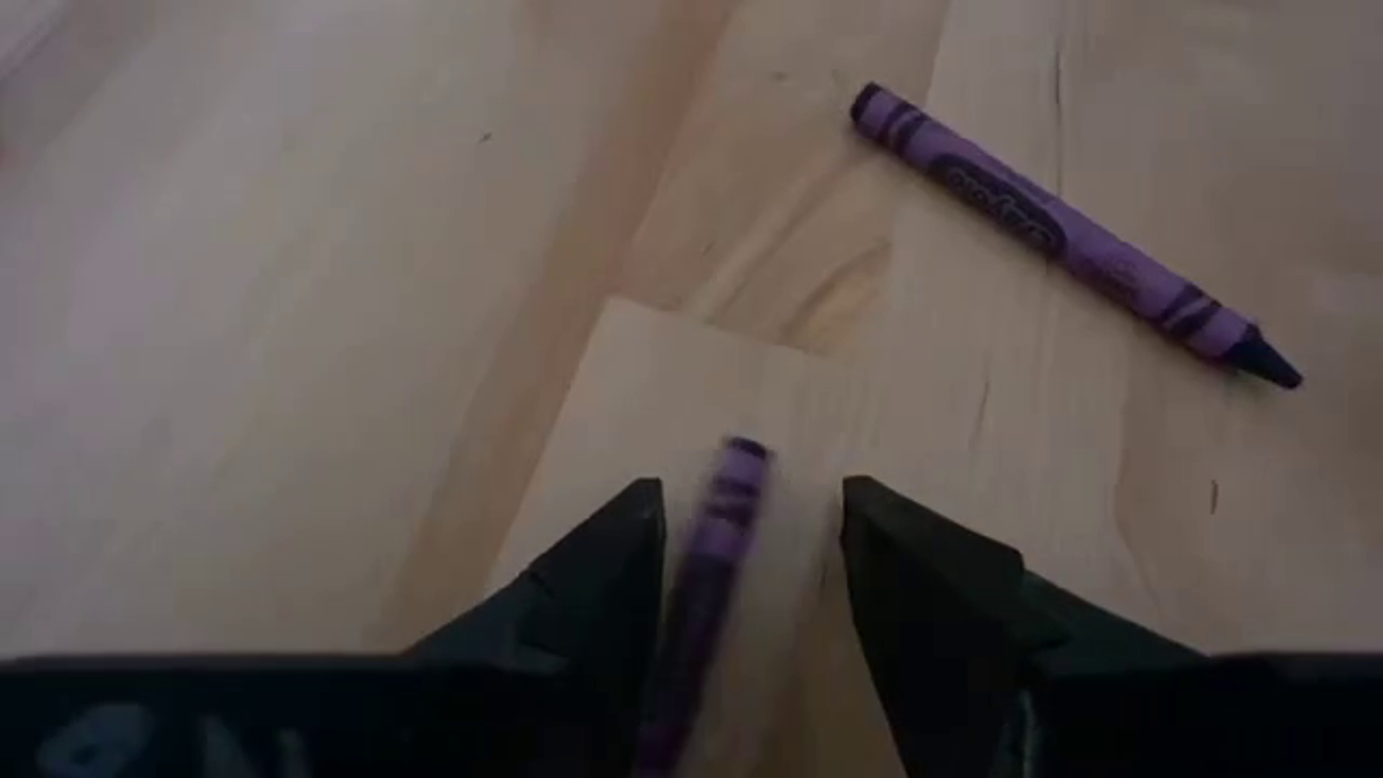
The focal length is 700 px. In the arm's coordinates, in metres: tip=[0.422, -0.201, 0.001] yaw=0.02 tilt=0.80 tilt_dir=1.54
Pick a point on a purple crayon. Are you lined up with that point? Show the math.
Purple crayon: at (714, 530)
Where the gripper would land if it went straight down: (761, 519)
Offset right in the image ~ -0.007 m
Offset up in the image ~ -0.002 m
Image right, in the arm's axes = (cos(yaw), sin(yaw)) = (cos(0.02), sin(0.02)) = (1.000, 0.020)
Image up, in the arm's axes = (-sin(yaw), cos(yaw)) = (-0.020, 1.000)
Move = offset right * image right + offset up * image up = -0.007 * (1.000, 0.020) + (-0.002) * (-0.020, 1.000) = (-0.007, -0.002) m
New position = tip + move = (0.422, -0.201) + (-0.007, -0.002) = (0.415, -0.203) m
Distance to move = sqrt((-0.007)**2 + (-0.002)**2) = 0.007 m
Lined up (within 0.02 m)? 0.007 < 0.02, so yes
